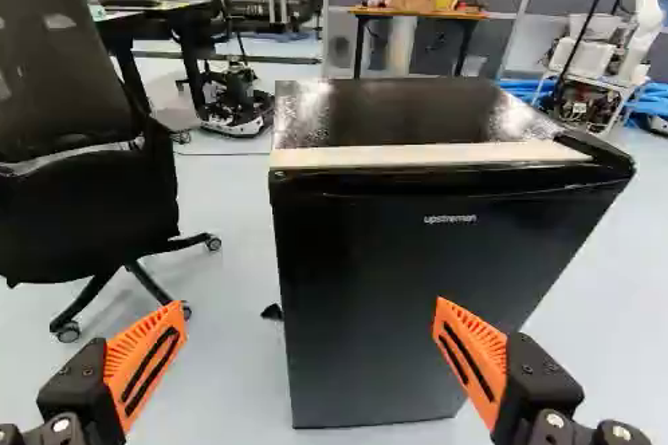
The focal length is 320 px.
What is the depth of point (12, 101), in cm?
78.3
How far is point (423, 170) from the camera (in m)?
0.38
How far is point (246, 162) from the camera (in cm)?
204.1
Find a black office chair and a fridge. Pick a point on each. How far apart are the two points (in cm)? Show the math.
Black office chair: pixel (67, 158), depth ~ 95.9 cm
Fridge: pixel (404, 272), depth ~ 47.4 cm
Difference across the image ~ 92.0 cm
Depth difference = 95.9 - 47.4 = 48.5 cm
Total distance = sqrt(difference across the image**2 + depth difference**2) = sqrt(92.0**2 + 48.5**2) = 104.0 cm
